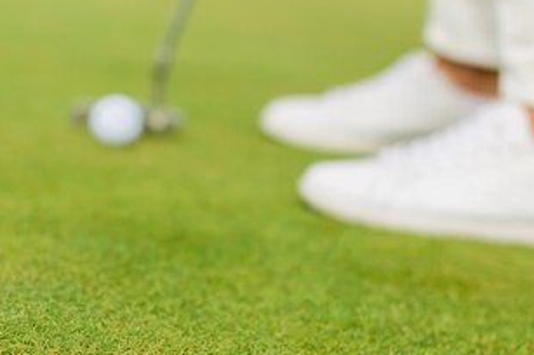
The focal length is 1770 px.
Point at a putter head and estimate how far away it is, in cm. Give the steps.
Location: (150, 113)
Opposite edges: (72, 112), (183, 120)
Size in the image = sqrt((183 - 72)^2 + (120 - 112)^2) = 111 px
Real size: about 9.9 cm
Distance from the camera = focal length * real size / size in the image = 1770 * 9.9 / 111 = 157.9 cm
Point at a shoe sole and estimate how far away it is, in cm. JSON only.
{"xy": [463, 228], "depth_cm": 134.5}
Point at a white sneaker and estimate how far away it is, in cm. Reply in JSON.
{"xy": [482, 187], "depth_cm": 133.6}
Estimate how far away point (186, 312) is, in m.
1.12
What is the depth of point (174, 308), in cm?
112.2
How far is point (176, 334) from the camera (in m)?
1.08
